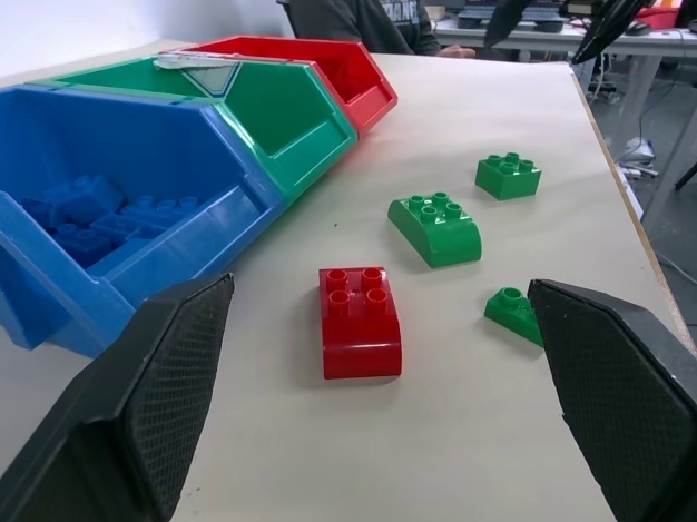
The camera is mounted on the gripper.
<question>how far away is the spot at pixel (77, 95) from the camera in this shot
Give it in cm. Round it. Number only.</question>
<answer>26</answer>
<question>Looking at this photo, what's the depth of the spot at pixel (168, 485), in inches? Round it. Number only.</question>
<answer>3</answer>
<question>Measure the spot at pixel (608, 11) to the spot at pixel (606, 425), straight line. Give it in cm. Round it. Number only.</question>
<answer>33</answer>
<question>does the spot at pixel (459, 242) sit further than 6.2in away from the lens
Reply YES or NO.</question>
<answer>YES</answer>
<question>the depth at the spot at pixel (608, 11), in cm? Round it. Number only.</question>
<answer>30</answer>
